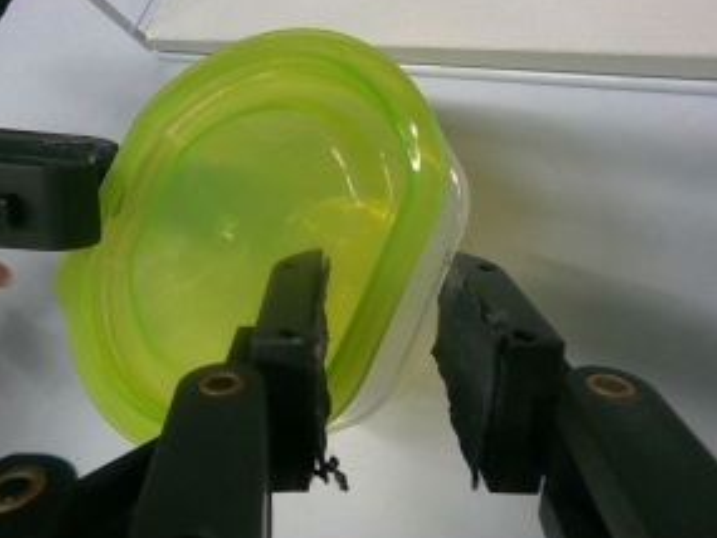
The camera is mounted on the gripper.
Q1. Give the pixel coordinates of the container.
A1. (260, 199)

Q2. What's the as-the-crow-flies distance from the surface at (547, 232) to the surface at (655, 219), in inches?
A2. I'd say 1.0 in.

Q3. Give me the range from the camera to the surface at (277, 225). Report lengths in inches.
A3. That's 4.5 in.

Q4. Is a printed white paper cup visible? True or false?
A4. False

